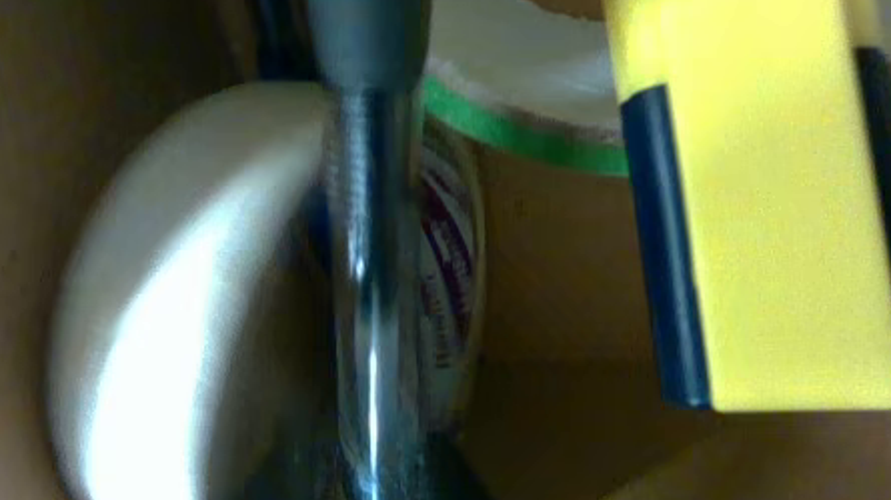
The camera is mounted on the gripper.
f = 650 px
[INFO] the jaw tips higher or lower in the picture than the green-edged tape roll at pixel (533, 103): lower
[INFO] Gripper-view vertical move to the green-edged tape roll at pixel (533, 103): up
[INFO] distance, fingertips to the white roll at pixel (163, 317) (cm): 4
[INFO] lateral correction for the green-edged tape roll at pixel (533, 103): right
